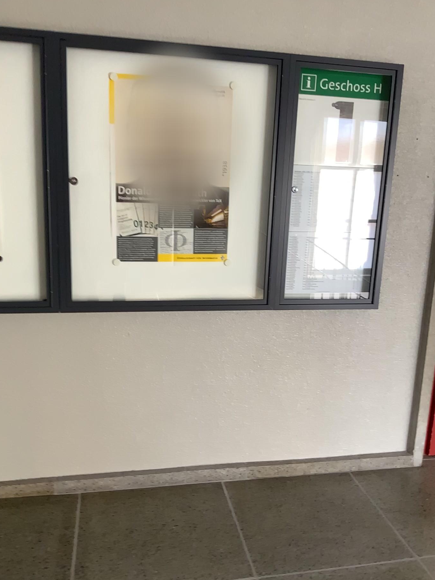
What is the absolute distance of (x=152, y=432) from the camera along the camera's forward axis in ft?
8.12

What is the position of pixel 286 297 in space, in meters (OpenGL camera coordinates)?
(0.33, -0.04, -2.44)

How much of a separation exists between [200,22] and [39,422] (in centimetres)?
189

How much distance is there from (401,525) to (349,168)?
1624mm

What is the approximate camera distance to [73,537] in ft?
6.94

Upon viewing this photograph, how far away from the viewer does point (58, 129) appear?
2.04 meters

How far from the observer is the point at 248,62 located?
218cm

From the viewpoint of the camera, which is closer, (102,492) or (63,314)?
(63,314)

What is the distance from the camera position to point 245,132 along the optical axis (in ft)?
7.40

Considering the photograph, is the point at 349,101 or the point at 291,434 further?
the point at 291,434

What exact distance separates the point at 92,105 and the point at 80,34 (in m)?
0.27

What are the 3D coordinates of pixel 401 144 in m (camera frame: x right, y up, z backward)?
(0.87, 0.69, -2.40)

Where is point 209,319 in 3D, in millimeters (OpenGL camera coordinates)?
(-35, -138, -2414)

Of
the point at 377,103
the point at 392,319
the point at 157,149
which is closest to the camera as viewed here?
the point at 157,149

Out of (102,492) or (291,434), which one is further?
(291,434)

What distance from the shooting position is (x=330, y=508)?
2361mm

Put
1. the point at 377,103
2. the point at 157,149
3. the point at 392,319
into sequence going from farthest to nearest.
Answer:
the point at 392,319
the point at 377,103
the point at 157,149

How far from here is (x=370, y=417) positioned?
2699 mm

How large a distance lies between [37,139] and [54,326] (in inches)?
31.4

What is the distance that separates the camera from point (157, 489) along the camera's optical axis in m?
2.46

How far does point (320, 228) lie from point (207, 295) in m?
0.62

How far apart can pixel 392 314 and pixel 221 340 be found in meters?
0.89

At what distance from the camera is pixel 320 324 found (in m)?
2.53
